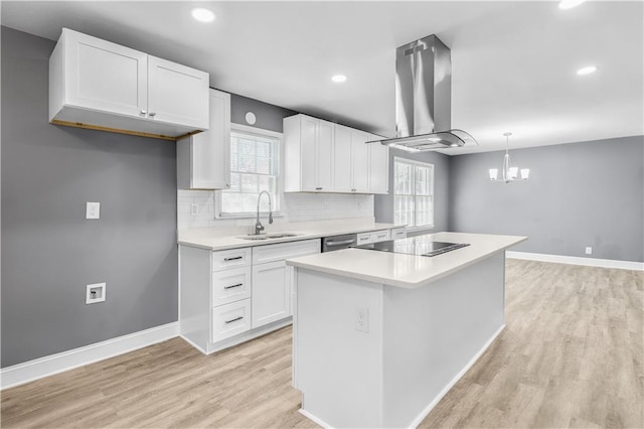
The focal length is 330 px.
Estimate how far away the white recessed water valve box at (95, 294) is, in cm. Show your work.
Endpoints: (95, 283), (95, 303)
Real size ≈ 15.5 cm
Size in pixels = 303 - 283 = 20 px
Distance = focal length * real size / size in pixels = 330 * 15.5 / 20 = 255.8 cm
